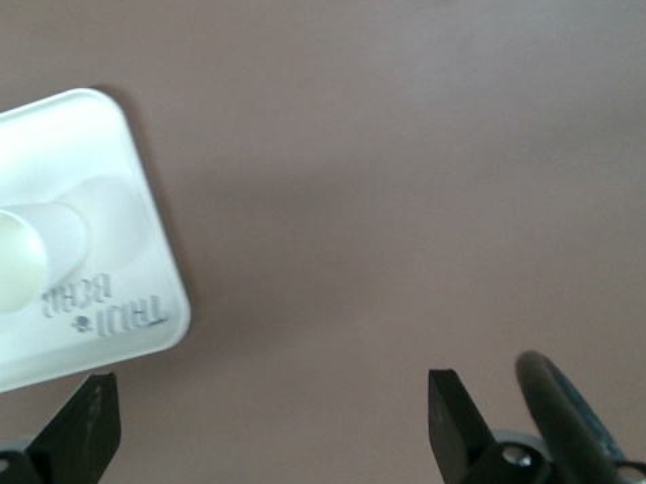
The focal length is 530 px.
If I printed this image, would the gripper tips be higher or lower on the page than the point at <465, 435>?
higher
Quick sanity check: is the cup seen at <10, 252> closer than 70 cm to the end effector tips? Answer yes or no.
yes
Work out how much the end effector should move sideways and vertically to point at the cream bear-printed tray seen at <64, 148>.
18.2 cm left and 6.1 cm up
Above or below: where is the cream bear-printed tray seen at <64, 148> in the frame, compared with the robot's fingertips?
above
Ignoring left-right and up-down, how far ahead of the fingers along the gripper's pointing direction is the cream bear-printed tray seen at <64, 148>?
26.7 cm
